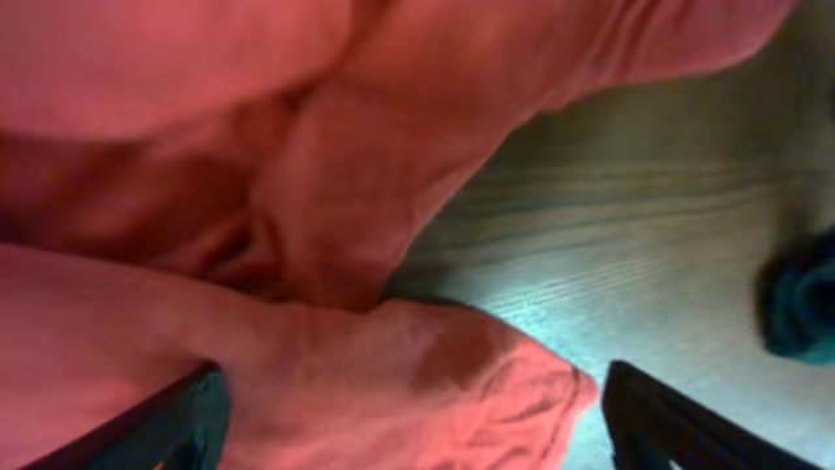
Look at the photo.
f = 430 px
The left/right displacement of the navy garment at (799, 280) relative to the tool tip is 24 centimetres right.
In the gripper's forward direction, the gap from the tips to the navy garment measures 16 centimetres.
